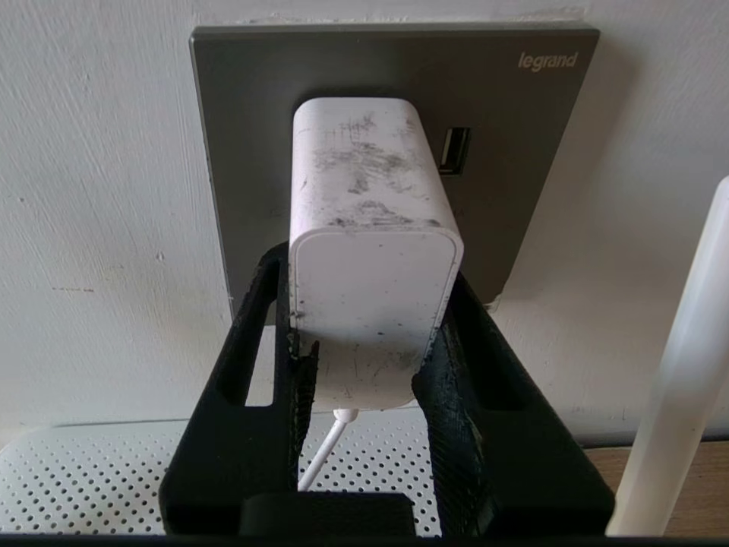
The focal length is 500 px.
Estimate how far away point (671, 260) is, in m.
0.160
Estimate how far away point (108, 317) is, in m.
0.165
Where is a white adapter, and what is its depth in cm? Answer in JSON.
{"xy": [374, 238], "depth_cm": 8.2}
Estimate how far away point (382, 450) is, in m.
0.205
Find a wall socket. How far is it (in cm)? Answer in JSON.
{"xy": [489, 77], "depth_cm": 10.9}
